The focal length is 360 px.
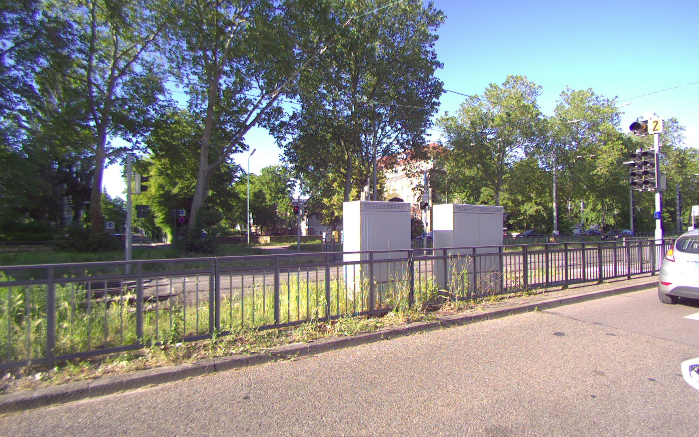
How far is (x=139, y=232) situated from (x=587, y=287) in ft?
76.4

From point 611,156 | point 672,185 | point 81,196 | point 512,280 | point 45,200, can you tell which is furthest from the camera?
point 672,185

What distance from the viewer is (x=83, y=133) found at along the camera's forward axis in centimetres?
2426

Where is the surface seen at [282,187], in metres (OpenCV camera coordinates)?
(-13.93, -6.49, 72.04)

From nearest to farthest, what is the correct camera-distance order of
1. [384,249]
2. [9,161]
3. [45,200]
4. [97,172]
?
[384,249], [97,172], [9,161], [45,200]

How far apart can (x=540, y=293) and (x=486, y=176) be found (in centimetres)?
3584

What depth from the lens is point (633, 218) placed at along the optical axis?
171 ft

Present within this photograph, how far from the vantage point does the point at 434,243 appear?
666 cm

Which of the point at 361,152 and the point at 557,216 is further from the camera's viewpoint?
the point at 557,216

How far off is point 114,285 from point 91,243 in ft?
46.5

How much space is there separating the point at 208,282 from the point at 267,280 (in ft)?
4.62

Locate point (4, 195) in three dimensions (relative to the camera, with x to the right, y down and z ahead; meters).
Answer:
(-26.49, -1.92, 27.32)

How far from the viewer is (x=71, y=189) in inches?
1575

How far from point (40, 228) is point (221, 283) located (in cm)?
3129

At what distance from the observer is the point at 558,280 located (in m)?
7.60

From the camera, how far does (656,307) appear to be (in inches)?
251

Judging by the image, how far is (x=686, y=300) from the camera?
6757 millimetres

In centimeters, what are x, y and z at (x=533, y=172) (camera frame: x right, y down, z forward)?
(2337, -600, 4620)

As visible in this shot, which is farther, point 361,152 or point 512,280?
point 361,152

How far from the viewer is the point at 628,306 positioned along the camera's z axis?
6446 millimetres

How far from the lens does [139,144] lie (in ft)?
73.0

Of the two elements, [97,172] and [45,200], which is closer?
[97,172]

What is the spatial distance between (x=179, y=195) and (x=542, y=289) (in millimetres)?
39907
